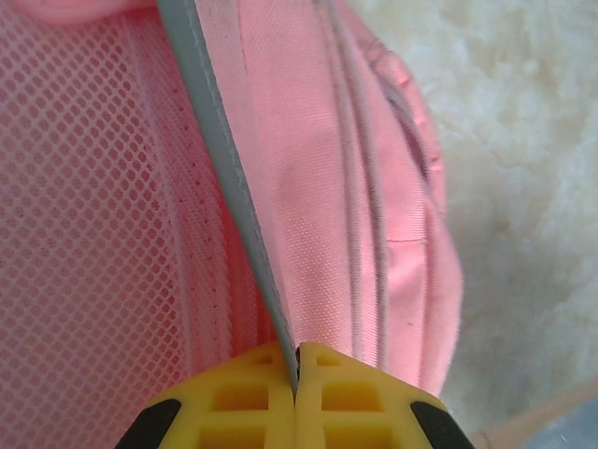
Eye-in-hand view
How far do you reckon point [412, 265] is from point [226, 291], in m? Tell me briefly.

Somewhere around 0.073 meters.

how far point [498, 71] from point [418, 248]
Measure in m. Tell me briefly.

roughly 0.212 meters

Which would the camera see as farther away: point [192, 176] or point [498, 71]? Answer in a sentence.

That's point [498, 71].

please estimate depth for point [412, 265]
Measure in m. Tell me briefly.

Looks like 0.144 meters.

